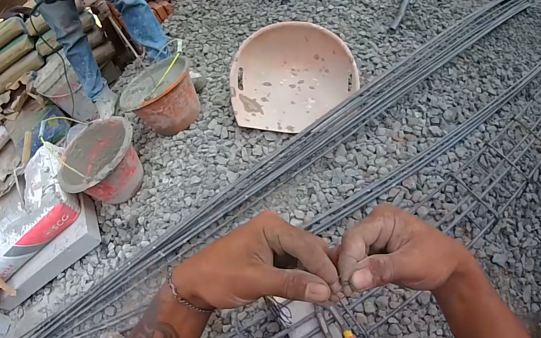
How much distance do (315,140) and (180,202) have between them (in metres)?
0.43

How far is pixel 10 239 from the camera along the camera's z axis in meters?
0.70

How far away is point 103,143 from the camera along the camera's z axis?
95.3 cm

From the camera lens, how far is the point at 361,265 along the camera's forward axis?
20.2 cm

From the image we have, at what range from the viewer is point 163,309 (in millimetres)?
231

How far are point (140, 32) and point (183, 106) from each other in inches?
14.85

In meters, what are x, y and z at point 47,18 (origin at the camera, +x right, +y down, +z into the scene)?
(-0.821, -0.604, 0.863)

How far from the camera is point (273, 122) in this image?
988 mm

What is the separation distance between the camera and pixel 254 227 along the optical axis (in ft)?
0.74

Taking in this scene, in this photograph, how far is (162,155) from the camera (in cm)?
100.1

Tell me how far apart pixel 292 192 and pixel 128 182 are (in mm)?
504

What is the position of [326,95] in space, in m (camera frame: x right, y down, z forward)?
(0.191, -0.250, 1.026)

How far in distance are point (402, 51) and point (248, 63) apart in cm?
59.1

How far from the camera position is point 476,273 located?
0.22 metres

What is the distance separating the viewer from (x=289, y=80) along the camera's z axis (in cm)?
107.4

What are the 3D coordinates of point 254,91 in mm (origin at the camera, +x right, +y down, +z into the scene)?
(-52, -267, 1049)
